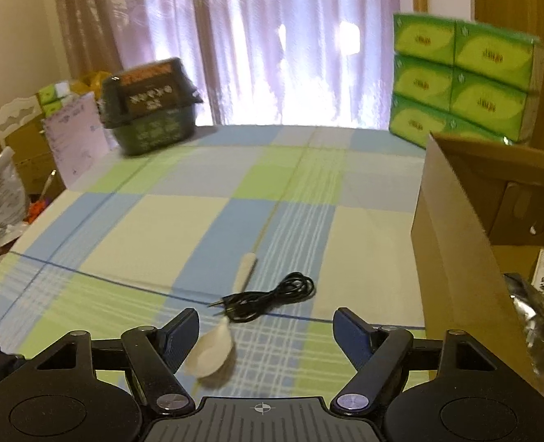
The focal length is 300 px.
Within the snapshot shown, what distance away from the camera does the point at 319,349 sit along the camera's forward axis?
0.770 feet

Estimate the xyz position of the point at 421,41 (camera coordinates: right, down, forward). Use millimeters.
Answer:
(251, -304, 411)

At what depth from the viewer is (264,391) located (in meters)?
0.208

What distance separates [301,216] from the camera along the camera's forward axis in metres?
0.377

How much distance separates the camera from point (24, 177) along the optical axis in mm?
936

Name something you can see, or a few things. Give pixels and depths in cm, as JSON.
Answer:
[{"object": "spoon", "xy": [217, 347], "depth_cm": 24.0}, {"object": "box", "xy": [464, 284], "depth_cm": 15.9}]

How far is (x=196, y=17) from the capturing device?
1171mm

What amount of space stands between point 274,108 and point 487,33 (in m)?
1.236

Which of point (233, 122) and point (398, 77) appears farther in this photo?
point (233, 122)

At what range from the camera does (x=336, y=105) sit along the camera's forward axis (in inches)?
54.26

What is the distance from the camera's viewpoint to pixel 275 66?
52.35 inches

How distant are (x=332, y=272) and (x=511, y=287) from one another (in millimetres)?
174

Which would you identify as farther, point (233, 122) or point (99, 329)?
point (233, 122)

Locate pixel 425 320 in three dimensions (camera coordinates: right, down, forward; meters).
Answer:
(0.136, 0.085, 0.238)

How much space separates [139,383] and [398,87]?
590 mm

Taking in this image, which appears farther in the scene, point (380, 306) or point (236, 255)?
point (236, 255)

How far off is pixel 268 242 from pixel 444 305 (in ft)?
0.665

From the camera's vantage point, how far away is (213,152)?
0.547m
